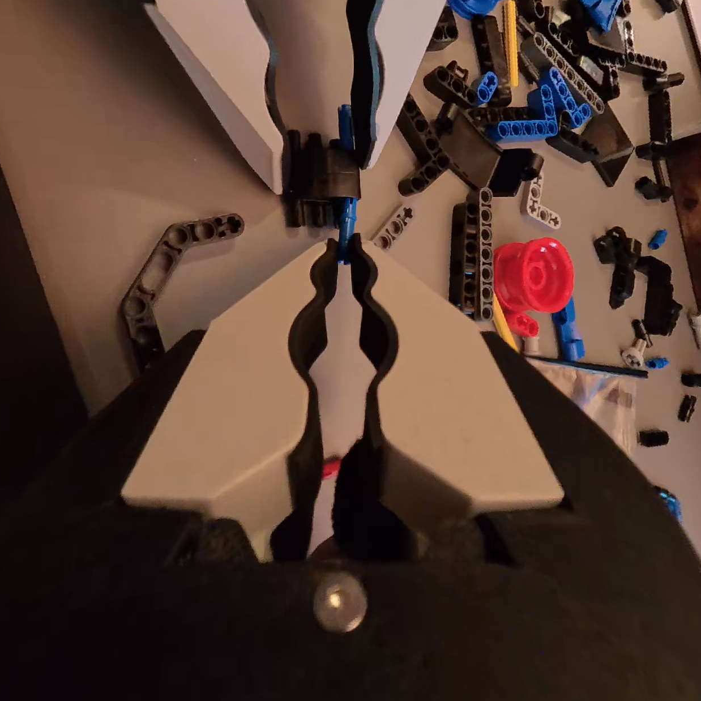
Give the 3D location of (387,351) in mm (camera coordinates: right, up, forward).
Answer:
(8, 1, 99)

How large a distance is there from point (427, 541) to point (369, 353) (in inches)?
1.84

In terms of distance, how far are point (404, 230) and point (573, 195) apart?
10.9 cm

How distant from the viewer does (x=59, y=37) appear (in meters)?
0.113

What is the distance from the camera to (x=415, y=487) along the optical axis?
7.2 centimetres

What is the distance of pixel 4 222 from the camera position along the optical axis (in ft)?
0.348

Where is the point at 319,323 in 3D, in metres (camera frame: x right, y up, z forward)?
(-0.007, 0.007, 0.104)

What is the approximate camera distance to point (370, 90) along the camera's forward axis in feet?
0.382

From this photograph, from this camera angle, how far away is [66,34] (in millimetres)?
113

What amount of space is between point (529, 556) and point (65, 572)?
57 mm

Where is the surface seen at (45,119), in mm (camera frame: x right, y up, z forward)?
(-82, 63, 114)

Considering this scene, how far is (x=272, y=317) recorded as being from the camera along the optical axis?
97 millimetres

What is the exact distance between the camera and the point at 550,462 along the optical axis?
7.2cm

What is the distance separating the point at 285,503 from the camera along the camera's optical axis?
7.6 centimetres

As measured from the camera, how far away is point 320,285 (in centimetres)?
11.2
